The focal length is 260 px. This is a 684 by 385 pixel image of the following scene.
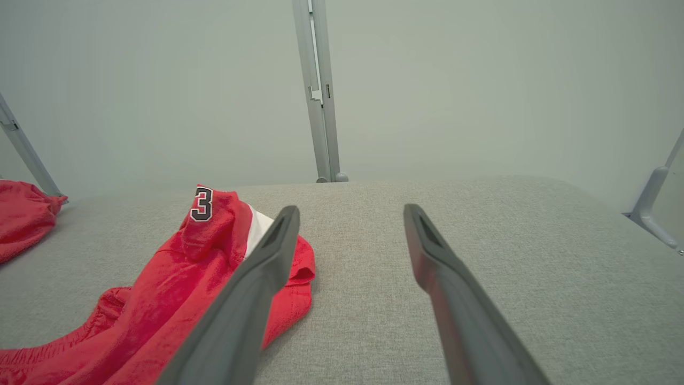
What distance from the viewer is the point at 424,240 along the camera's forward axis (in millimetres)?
88

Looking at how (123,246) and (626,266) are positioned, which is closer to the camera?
(626,266)

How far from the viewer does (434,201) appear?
0.406m

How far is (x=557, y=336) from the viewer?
0.696ft

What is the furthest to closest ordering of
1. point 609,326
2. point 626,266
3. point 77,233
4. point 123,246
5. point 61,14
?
point 61,14
point 77,233
point 123,246
point 626,266
point 609,326

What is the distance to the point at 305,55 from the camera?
66.1cm

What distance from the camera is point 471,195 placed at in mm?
416

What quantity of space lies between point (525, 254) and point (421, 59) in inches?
20.96

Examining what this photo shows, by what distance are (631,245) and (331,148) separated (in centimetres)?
64.0

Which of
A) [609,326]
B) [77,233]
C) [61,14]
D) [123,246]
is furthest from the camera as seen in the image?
[61,14]

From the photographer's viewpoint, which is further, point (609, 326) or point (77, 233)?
point (77, 233)

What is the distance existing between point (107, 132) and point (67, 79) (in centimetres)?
17.2

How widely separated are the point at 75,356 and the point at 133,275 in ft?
0.446

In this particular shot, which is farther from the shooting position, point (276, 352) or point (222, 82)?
point (222, 82)

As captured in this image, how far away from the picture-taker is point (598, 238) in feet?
1.018

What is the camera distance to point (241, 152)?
0.794m

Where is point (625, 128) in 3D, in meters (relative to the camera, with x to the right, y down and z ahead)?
(0.755, -0.171, 0.672)

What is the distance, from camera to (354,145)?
0.773 meters

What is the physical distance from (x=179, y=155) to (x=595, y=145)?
3.962ft

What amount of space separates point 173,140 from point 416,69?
2.391ft

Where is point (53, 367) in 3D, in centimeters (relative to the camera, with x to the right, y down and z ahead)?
(-21.2, 12.9, 17.8)

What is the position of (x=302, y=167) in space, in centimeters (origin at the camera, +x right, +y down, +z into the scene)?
(-12.1, -7.5, 80.2)

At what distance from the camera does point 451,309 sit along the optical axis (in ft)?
0.222
